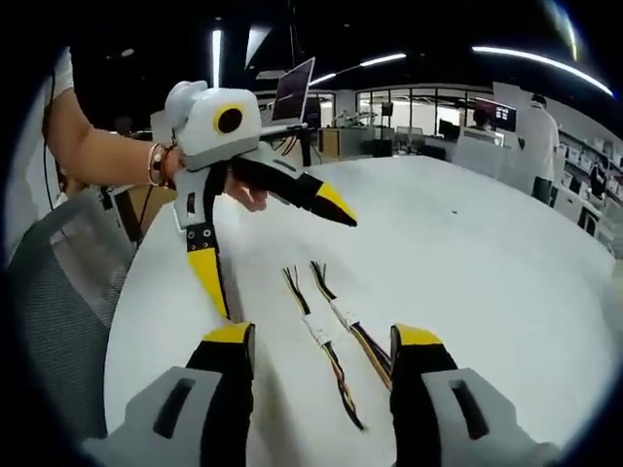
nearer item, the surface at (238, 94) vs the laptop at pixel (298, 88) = surface at (238, 94)
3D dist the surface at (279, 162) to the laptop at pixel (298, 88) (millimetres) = 583
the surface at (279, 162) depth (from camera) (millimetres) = 193
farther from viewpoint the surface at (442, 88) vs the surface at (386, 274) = surface at (442, 88)
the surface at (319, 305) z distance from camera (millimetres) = 187
